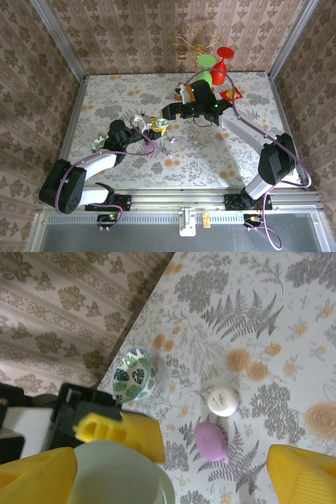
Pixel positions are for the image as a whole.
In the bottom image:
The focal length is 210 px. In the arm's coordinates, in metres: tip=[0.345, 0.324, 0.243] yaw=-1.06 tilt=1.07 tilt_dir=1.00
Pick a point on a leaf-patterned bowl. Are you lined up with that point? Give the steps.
Leaf-patterned bowl: at (134, 373)
Spot straight below the gripper: (292, 465)
Gap right in the picture ≈ -0.285 m
Gap up in the picture ≈ 0.217 m
Picture right, in the arm's axes = (cos(yaw), sin(yaw)) = (cos(-1.06), sin(-1.06)) = (0.489, -0.872)
Picture up, in the arm's axes = (-sin(yaw), cos(yaw)) = (0.872, 0.489)
Move = gap right × picture right + gap up × picture up = -0.285 × (0.489, -0.872) + 0.217 × (0.872, 0.489) = (0.050, 0.355) m
Target = tip + move = (0.345, 0.324) + (0.050, 0.355) = (0.395, 0.679) m
Distance to move = √(0.050² + 0.355²) = 0.359 m
Lined up (within 0.02 m)? 0.359 ≥ 0.02, so no
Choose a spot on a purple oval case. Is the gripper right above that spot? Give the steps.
Purple oval case: at (211, 441)
Spot straight below the gripper: (292, 465)
Gap right in the picture ≈ -0.094 m
Gap up in the picture ≈ 0.037 m
Picture right, in the arm's axes = (cos(yaw), sin(yaw)) = (cos(-1.06), sin(-1.06)) = (0.489, -0.872)
Picture up, in the arm's axes = (-sin(yaw), cos(yaw)) = (0.872, 0.489)
Move = gap right × picture right + gap up × picture up = -0.094 × (0.489, -0.872) + 0.037 × (0.872, 0.489) = (-0.014, 0.100) m
Target = tip + move = (0.345, 0.324) + (-0.014, 0.100) = (0.331, 0.424) m
Distance to move = √((-0.014)² + 0.100²) = 0.101 m
Lined up (within 0.02 m)? 0.101 ≥ 0.02, so no
